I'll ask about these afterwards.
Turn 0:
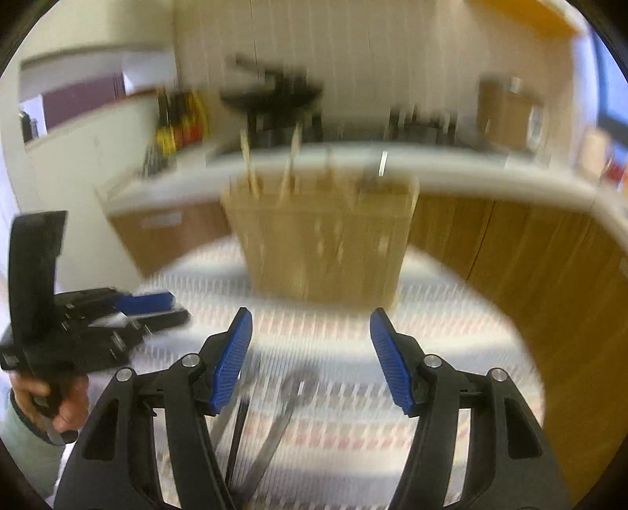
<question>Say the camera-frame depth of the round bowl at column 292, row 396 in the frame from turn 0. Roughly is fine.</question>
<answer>215 millimetres</answer>
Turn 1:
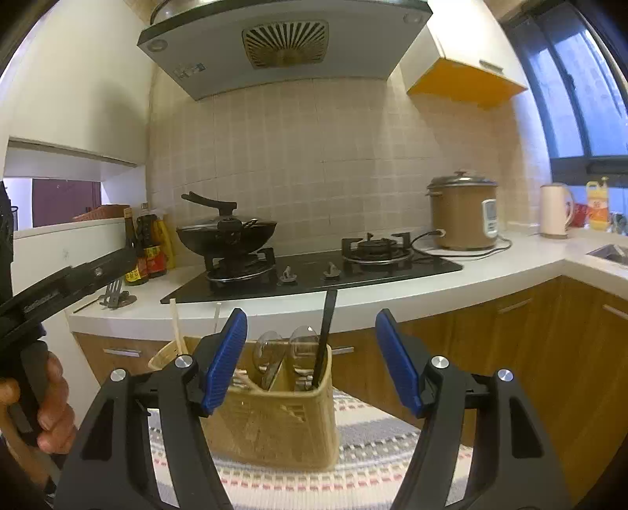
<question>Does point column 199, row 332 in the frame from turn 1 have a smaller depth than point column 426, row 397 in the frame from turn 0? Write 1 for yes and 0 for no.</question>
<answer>0</answer>
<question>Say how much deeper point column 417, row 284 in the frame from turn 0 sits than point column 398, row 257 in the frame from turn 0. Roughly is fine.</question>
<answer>79 millimetres</answer>
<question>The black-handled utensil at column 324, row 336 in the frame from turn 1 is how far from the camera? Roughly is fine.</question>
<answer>215 millimetres</answer>
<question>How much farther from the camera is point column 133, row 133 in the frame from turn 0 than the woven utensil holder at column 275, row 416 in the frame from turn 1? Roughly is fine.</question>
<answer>392 millimetres</answer>
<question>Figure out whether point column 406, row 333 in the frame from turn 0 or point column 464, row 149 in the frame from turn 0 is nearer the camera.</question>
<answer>point column 406, row 333 in the frame from turn 0</answer>
